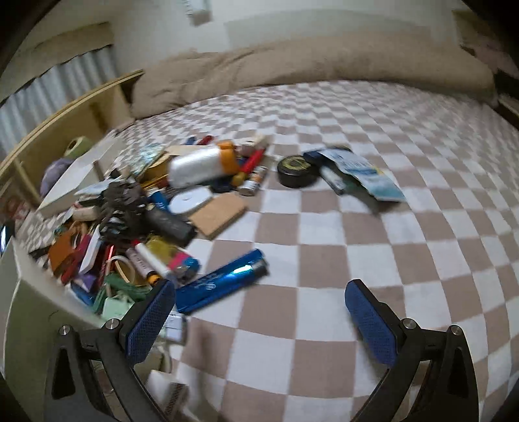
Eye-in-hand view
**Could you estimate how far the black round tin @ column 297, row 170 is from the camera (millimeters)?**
Depth: 213 millimeters.

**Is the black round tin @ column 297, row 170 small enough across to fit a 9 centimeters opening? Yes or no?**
yes

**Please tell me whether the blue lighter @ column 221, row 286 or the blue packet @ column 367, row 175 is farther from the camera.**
It's the blue packet.

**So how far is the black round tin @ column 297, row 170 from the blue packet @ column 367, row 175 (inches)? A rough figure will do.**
Just about 3 inches.

